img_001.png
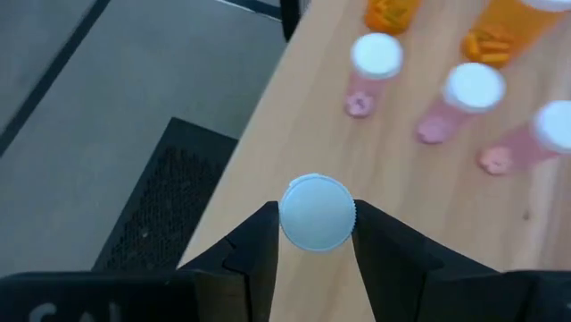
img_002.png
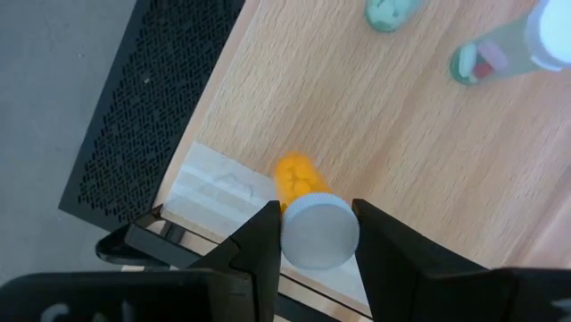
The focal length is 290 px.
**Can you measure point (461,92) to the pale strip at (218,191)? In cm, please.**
14.6

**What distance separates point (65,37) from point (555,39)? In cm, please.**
136.8

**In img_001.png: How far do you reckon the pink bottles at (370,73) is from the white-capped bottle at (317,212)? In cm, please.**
9.4

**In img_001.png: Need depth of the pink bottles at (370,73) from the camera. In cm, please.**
15.6

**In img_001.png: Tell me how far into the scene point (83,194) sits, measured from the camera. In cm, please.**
118.2

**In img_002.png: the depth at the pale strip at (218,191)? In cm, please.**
16.3

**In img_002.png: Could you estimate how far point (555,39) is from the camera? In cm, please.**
9.6

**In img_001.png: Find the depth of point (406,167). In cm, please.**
19.9

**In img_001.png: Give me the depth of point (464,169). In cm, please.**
19.6

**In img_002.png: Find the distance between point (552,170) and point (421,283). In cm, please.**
16.1

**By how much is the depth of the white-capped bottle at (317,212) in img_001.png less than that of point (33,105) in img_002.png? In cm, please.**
97.4

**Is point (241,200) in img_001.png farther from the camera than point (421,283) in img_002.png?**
Yes

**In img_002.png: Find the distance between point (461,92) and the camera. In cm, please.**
15.7

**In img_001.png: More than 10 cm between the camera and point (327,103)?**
Yes

